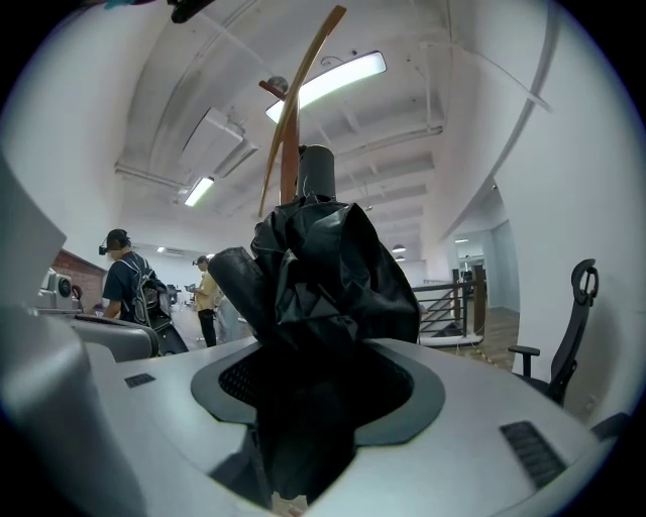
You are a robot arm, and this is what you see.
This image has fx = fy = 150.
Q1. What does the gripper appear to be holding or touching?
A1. It appears to be touching or holding a crumpled, shiny black item that looks like a bag or a piece of soft material.

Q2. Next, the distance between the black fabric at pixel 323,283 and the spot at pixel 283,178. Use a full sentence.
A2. The distance of the black fabric at pixel 323,283 from the spot at pixel 283,178 is about 0.19 m.

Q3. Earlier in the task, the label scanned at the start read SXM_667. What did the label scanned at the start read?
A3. SXM_667

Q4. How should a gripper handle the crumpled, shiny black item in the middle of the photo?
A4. Grip a fold of it gently but firmly and lift slowly, since it looks soft and could slip or snag.

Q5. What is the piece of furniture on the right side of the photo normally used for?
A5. It is an office chair, normally used for sitting on.

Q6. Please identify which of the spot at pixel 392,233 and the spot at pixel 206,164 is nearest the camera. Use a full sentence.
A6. Of the spot at pixel 392,233 and the spot at pixel 206,164, the lower depth value goes to the spot at pixel 206,164.

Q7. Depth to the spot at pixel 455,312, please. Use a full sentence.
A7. Judging by eye, the spot at pixel 455,312 is 2.37 m from the camera.

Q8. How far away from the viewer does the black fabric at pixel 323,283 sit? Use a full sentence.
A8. The distance between the lens and the black fabric at pixel 323,283 is 0.09 m.

